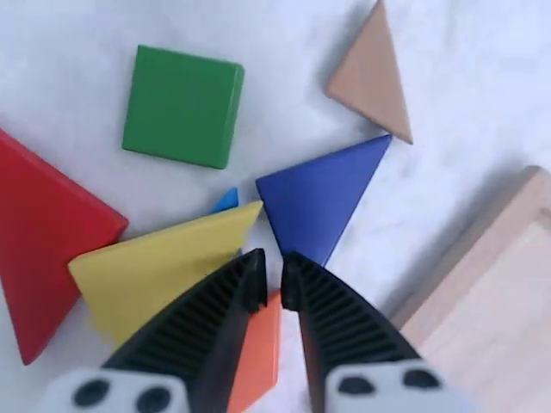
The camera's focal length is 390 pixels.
Ranking the yellow triangle near 156,268 and the point at 7,360 by depth, the farther comes out as the point at 7,360.
Going straight from the green square near 182,105 to the point at 121,40 covers three centimetres.
The range from the camera to the wooden tray near 499,293 is fourteen centimetres.
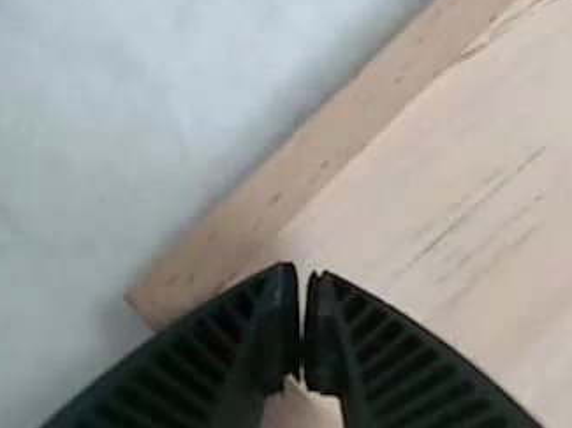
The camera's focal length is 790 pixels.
Going straight from the point at 528,293 to the square wooden tray near 418,60 covers five centimetres.
The range from the camera to the square wooden tray near 418,60 is thirteen centimetres.
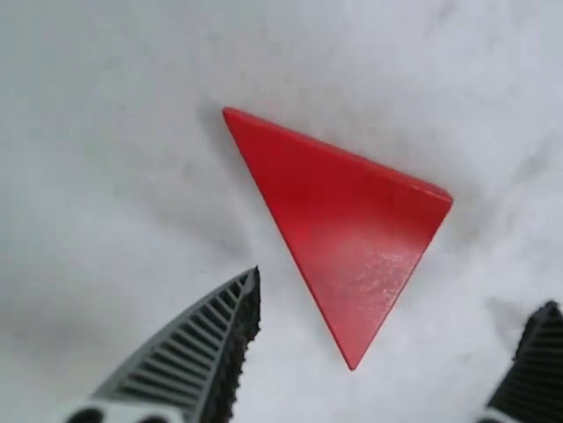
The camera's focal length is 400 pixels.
Going straight from the red triangle near 352,220 to the point at 379,63 covers four centimetres.
The range from the camera to the red triangle near 352,220 is eleven centimetres.
